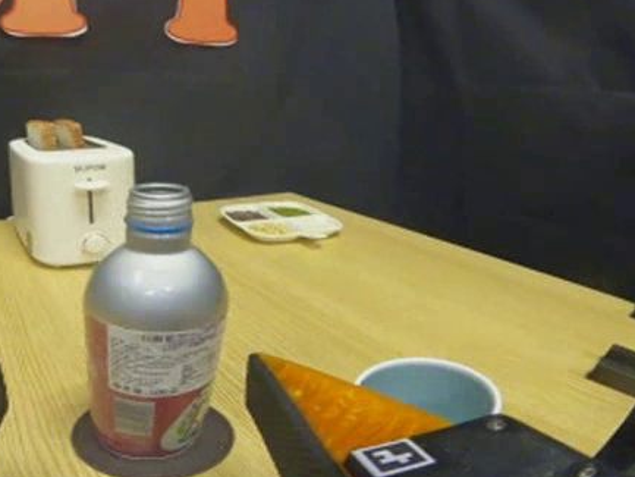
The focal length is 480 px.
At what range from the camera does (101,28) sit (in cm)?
57.0

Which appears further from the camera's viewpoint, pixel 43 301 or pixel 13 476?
pixel 43 301

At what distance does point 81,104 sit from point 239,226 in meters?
0.300

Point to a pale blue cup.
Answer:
(433,383)

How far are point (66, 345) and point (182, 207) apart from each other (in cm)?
20.9

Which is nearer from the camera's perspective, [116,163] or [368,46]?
[116,163]

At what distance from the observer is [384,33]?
3.092ft

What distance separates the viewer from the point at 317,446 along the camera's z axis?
0.107 m

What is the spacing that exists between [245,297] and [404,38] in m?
0.801

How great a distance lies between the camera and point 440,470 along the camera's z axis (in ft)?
0.290

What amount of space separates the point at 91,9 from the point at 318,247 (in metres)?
0.489

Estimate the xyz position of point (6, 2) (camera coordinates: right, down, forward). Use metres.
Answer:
(-0.384, -0.372, 0.469)

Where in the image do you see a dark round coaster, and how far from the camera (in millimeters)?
[211,452], 244 millimeters

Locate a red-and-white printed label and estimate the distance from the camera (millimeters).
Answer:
[156,330], 183 millimeters

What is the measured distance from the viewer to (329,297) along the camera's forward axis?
1.585 ft

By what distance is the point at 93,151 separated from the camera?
441mm

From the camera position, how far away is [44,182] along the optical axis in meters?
0.408

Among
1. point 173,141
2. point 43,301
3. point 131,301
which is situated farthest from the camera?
point 173,141

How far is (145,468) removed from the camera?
0.219m

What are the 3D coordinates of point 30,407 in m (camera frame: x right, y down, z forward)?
(-0.162, 0.124, 0.238)

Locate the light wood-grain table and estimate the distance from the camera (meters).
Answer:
(405, 298), 0.497 meters
